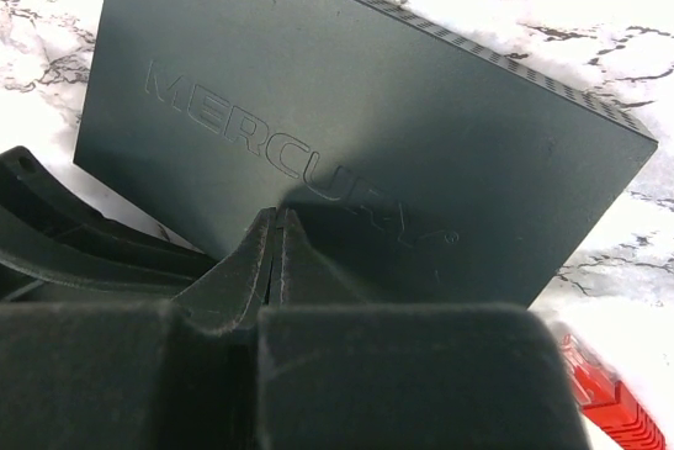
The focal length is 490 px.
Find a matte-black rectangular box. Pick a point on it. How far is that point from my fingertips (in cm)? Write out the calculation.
Where the fingertips would meet: pixel (279, 222), depth ≈ 14.9 cm
Matte-black rectangular box: pixel (255, 84), depth ≈ 14.2 cm
Ahead = object depth − fingertip depth = 14.2 − 14.9 = -0.7 cm
Right of the fingertips ≈ -0.7 cm
Down from the fingertips ≈ -4.1 cm
Straight-line distance = √(ahead² + right² + down²) = √((-0.7)² + (-0.7)² + (-4.1)²) = 4.2 cm
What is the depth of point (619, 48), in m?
0.124
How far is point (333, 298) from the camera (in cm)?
8.0
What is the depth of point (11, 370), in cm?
3.1
